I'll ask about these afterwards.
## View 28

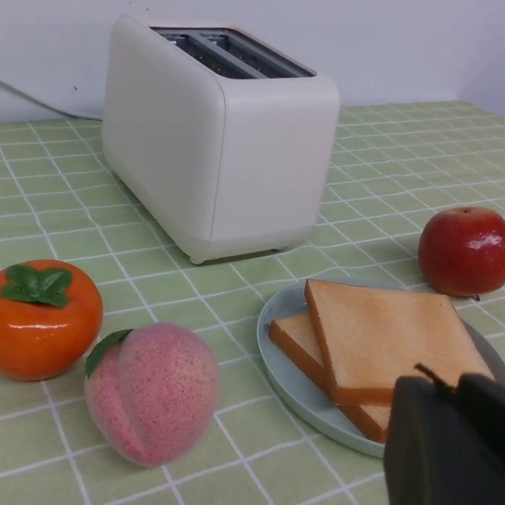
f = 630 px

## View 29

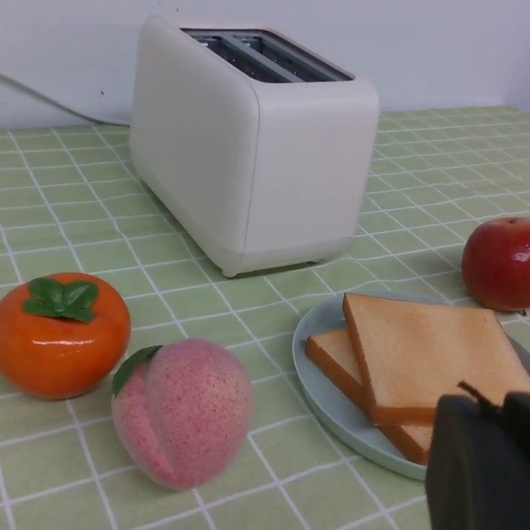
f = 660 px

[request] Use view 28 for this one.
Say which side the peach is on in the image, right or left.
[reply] left
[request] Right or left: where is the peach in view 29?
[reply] left
